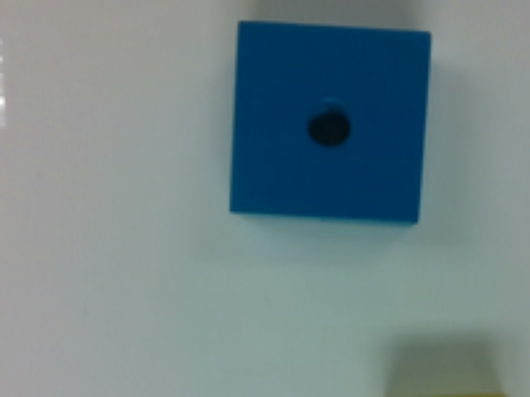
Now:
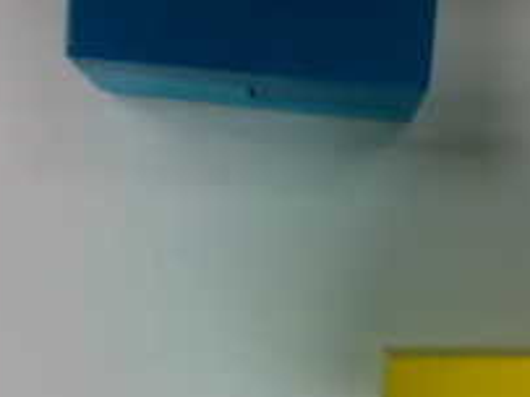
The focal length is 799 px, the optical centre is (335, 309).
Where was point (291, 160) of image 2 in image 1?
[343, 250]
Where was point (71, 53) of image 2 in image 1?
[233, 209]
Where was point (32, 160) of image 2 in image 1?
[200, 254]
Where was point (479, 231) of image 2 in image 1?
[450, 288]
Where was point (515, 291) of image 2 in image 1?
[471, 321]
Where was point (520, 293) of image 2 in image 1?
[474, 323]
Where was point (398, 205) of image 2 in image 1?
[404, 274]
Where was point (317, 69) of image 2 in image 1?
[360, 215]
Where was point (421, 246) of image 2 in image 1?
[418, 297]
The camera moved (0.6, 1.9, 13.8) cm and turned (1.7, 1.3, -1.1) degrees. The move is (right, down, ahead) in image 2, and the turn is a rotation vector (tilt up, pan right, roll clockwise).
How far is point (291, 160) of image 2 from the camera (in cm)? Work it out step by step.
Match in image 1: (343, 250)
Lens distortion: small
With the camera's turn undone = (343, 250) rotated by (-1.7, -1.3, 1.1) degrees = (326, 274)
Parallax in y = 274 - 160 = 114 px
Pixels from centre = 274 - 309 = -35 px
Depth = (focal length · move down - pixels from centre · move ahead) / parallax = (799 · 1.9 - (-35) · 13.8) / 114 = (1518.1 - (-483)) / 114 = 2001.1 / 114 = 17.6 cm
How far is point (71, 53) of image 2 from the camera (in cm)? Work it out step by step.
Match in image 1: (233, 209)
Lens distortion: small
With the camera's turn undone = (233, 209) rotated by (-1.7, -1.3, 1.1) degrees = (217, 231)
Parallax in y = 231 - 53 = 178 px
Pixels from centre = 231 - 309 = -78 px
Depth = (focal length · move down - pixels from centre · move ahead) / parallax = (799 · 1.9 - (-78) · 13.8) / 178 = (1518.1 - (-1076.4)) / 178 = 2594.5 / 178 = 14.6 cm
